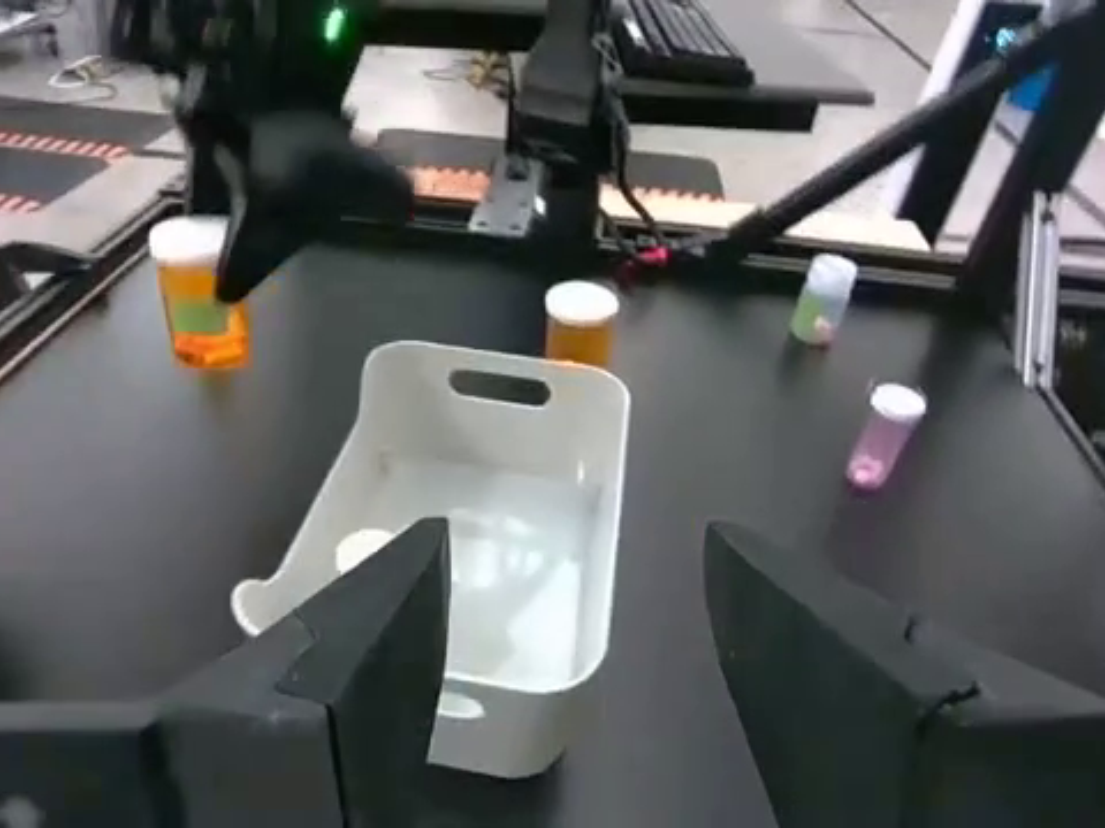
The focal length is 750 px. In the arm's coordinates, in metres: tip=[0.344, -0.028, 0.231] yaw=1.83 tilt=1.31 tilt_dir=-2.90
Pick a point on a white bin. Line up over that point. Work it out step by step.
White bin: pixel (507, 401)
Where the gripper would land: below the picture
Gap right in the picture: about -0.001 m
Gap up in the picture: about 0.302 m
Picture right, in the arm's axes = (cos(yaw), sin(yaw)) = (cos(1.83), sin(1.83)) = (-0.256, 0.967)
Picture up, in the arm's axes = (-sin(yaw), cos(yaw)) = (-0.967, -0.256)
Move = gap right * picture right + gap up * picture up = -0.001 * (-0.256, 0.967) + 0.302 * (-0.967, -0.256) = (-0.292, -0.078) m
New position = tip + move = (0.344, -0.028) + (-0.292, -0.078) = (0.052, -0.106) m
Distance to move = sqrt((-0.292)^2 + (-0.078)^2) = 0.302 m
Already lined up (within 0.02 m)? 0.302 >= 0.02, so no
